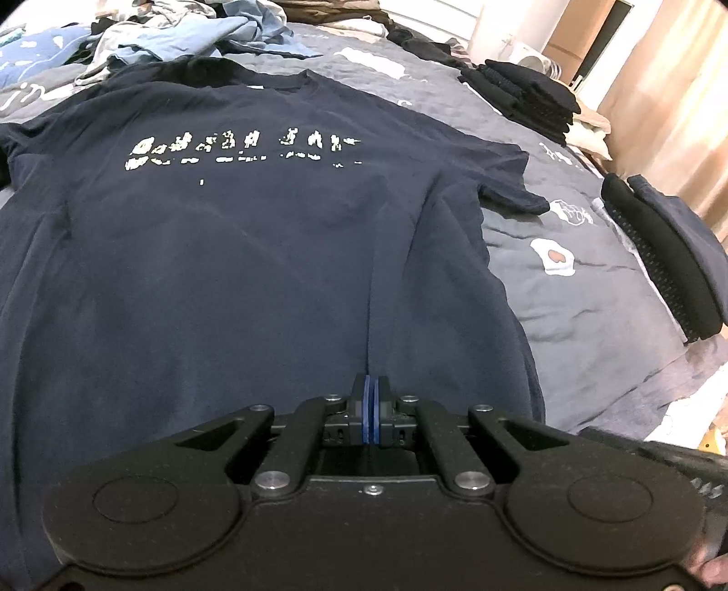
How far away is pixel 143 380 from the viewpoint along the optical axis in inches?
5.36

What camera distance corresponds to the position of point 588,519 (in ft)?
0.145

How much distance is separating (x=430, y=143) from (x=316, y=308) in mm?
321

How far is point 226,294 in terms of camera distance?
18.2cm

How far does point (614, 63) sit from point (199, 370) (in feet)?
7.078

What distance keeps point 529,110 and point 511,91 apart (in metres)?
0.073

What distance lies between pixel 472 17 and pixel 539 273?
1881 millimetres

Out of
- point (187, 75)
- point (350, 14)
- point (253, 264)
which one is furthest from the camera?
point (350, 14)

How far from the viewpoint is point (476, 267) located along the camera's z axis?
0.241 meters

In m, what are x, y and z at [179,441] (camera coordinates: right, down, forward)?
(-0.051, 0.037, 0.073)

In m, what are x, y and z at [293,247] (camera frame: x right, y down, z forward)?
(-0.055, -0.035, 0.225)

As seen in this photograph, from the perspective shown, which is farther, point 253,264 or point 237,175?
point 237,175

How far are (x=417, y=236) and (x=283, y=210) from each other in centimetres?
10.7

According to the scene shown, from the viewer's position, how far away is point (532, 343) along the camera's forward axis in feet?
0.847

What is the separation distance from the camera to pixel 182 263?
183mm

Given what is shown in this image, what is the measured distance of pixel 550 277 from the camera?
1.053 ft

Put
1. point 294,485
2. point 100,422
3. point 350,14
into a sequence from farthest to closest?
point 350,14 > point 100,422 > point 294,485

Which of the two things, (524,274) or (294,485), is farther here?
(524,274)

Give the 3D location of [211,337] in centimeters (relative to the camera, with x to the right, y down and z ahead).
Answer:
(-8.6, 2.0, 16.4)

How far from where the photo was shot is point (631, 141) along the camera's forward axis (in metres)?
1.171

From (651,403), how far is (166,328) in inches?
18.45

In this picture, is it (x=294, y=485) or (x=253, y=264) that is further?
(x=253, y=264)

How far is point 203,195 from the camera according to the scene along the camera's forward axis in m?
0.233
